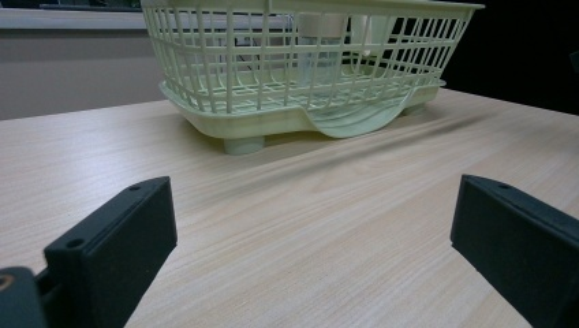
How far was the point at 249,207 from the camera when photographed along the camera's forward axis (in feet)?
0.755

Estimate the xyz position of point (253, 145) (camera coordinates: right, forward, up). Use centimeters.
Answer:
(-3.8, 31.4, 2.0)

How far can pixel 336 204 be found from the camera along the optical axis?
0.782 ft

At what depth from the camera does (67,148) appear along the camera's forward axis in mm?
308

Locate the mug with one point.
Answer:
[321, 41]

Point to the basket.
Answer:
(226, 75)

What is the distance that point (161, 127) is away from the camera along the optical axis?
0.372 m

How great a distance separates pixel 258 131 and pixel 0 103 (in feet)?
4.597

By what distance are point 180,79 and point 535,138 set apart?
1.468 feet

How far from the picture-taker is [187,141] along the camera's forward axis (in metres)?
0.338

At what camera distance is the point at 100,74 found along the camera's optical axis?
1302 millimetres

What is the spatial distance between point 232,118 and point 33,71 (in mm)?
1349

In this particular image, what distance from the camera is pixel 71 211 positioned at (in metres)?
0.217

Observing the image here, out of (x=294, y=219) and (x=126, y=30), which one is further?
(x=126, y=30)

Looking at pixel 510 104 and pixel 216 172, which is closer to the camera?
pixel 216 172

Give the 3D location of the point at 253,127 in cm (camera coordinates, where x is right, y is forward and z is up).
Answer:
(-3.6, 29.3, 3.6)

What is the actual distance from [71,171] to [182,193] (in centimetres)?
11.5

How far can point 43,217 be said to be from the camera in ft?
0.684

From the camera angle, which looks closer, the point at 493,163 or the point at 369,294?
the point at 369,294
